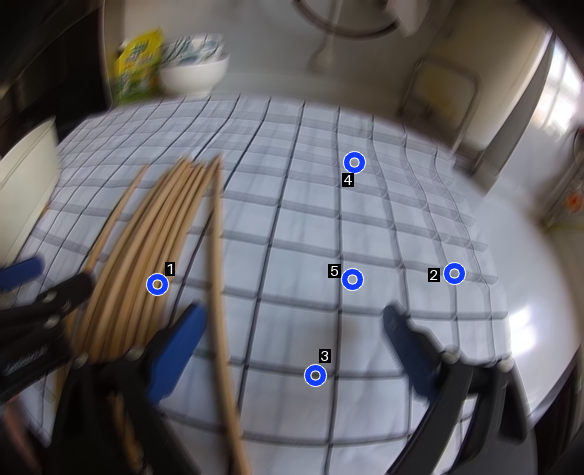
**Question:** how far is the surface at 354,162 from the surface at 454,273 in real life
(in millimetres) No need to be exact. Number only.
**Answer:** 151

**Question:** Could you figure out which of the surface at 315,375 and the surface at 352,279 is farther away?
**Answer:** surface at 352,279

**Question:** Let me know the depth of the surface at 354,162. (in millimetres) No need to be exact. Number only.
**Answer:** 223

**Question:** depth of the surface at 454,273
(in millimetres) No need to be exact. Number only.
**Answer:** 151

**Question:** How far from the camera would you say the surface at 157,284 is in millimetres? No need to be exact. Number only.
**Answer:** 114

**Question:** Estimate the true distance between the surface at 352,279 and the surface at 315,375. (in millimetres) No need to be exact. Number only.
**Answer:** 64

